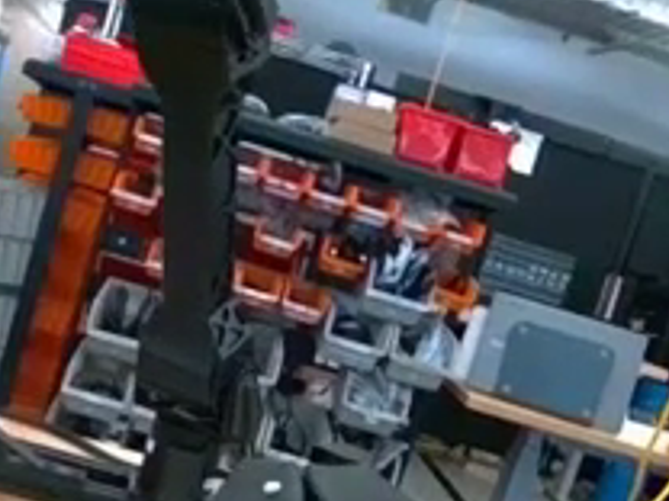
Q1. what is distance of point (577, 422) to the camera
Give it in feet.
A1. The camera's distance to point (577, 422) comes out to 7.7 ft.

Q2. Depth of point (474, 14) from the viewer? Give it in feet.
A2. The estimated depth of point (474, 14) from the camera is 16.1 ft.

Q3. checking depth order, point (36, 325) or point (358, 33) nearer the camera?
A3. Measured from the camera, the closer of point (36, 325) and point (358, 33) is point (36, 325).

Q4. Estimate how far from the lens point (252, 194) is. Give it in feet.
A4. Point (252, 194) appears at a camera distance of 7.5 ft.

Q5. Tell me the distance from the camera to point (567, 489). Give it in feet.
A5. Point (567, 489) sits 12.2 ft from the camera.

